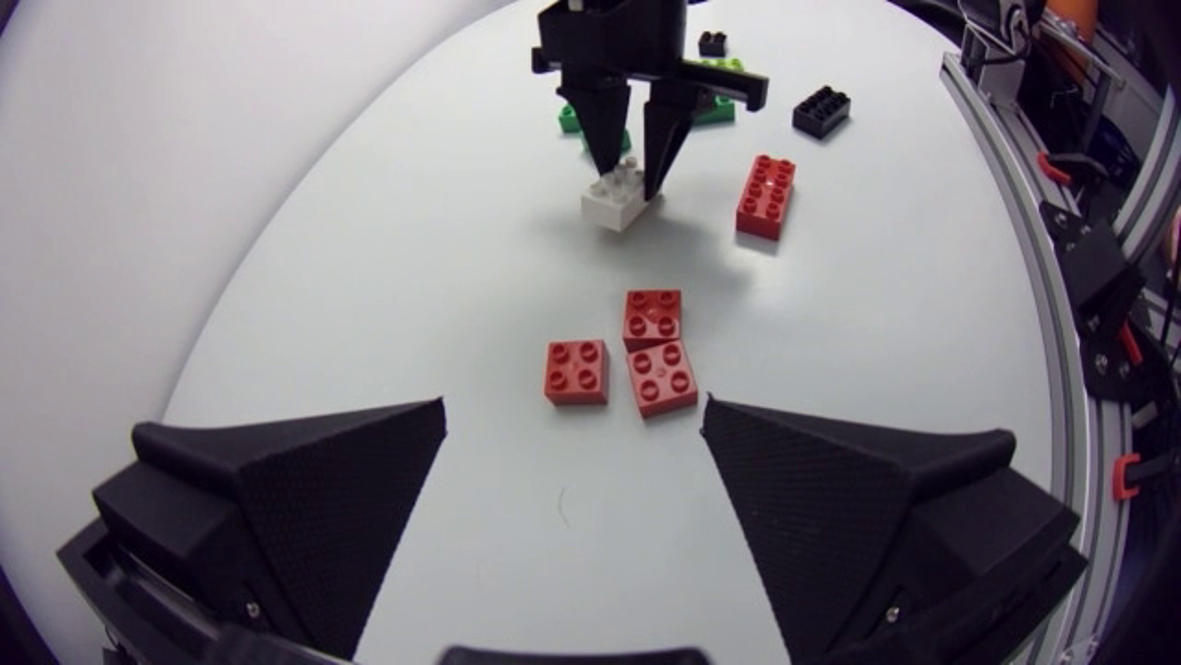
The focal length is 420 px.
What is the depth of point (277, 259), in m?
0.429
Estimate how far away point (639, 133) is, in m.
0.355
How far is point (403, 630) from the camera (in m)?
0.176
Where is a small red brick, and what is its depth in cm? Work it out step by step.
Location: (661, 381)
Endpoints: (655, 348), (670, 410)
Size in the image = √((670 - 655)² + (410 - 348)²) = 64 px
Actual size ≈ 3.4 cm
Distance from the camera = focal length · actual size / size in the image = 420 · 3.4 / 64 = 22.3 cm
